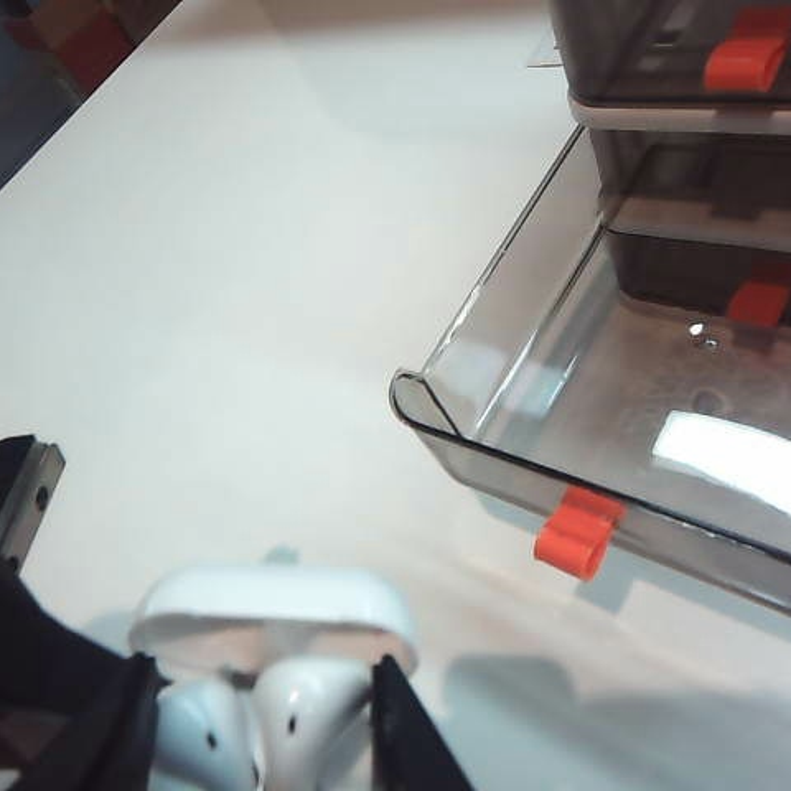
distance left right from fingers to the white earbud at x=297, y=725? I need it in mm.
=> right 3
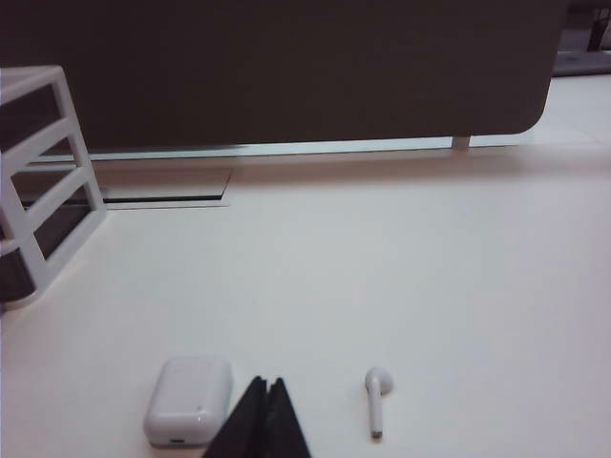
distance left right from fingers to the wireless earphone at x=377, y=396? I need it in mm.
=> right 47
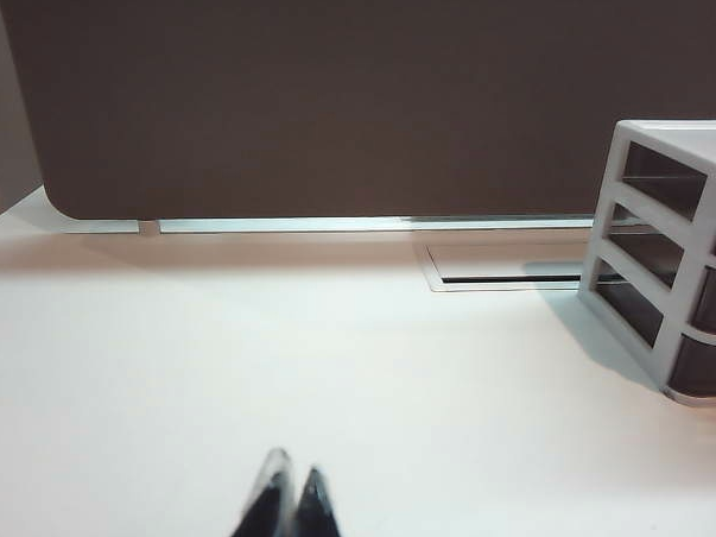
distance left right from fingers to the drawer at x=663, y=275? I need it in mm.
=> right 231
